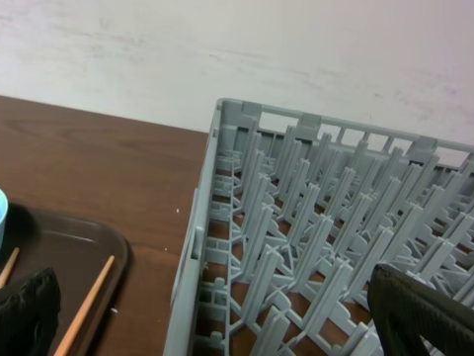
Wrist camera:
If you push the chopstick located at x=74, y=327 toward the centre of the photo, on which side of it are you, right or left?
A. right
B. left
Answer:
B. left
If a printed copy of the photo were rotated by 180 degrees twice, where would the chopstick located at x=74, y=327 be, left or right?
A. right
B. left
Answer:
B. left
